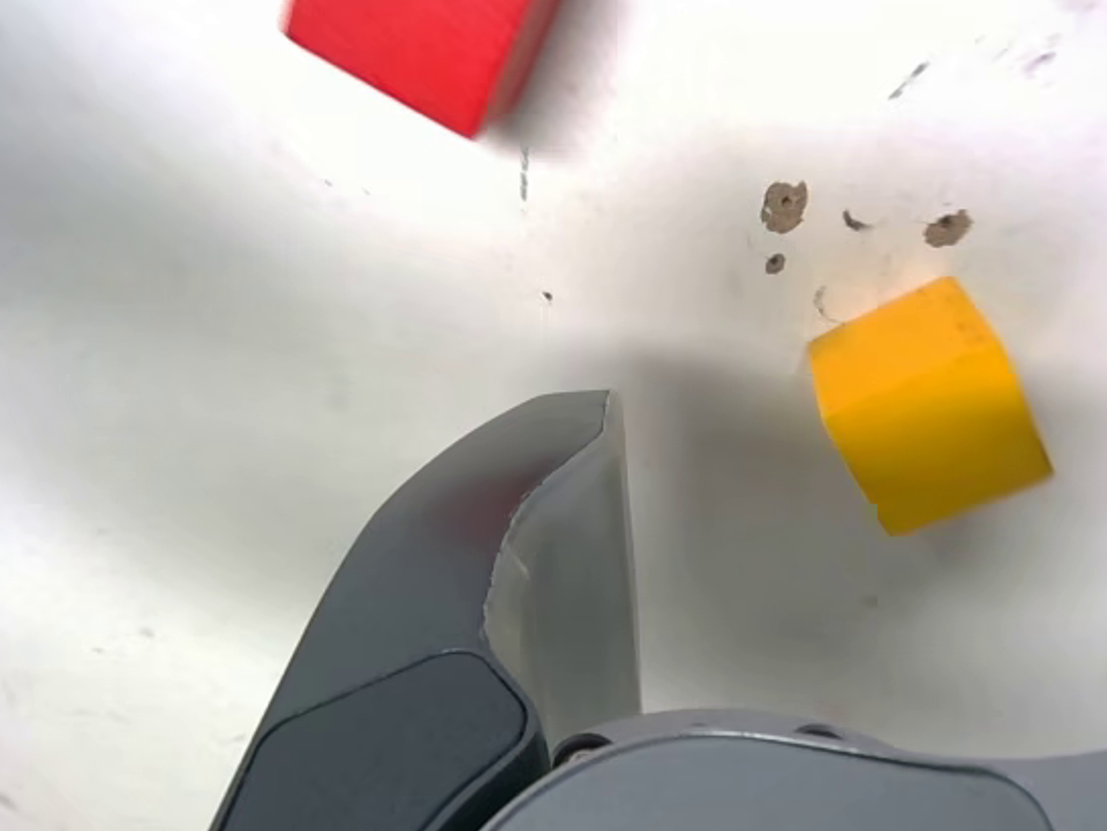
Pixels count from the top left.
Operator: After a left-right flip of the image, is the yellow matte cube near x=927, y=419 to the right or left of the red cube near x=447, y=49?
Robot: left
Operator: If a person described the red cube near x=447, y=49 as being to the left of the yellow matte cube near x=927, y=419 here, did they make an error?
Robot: no
